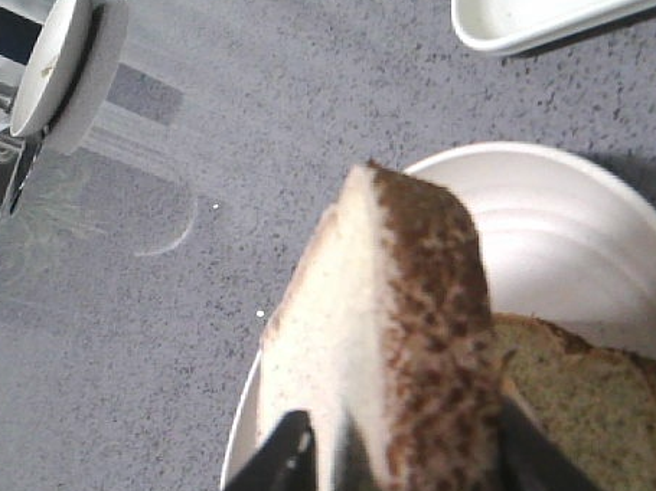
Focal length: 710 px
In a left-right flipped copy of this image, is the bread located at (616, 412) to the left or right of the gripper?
left

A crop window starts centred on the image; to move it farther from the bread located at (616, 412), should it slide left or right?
left

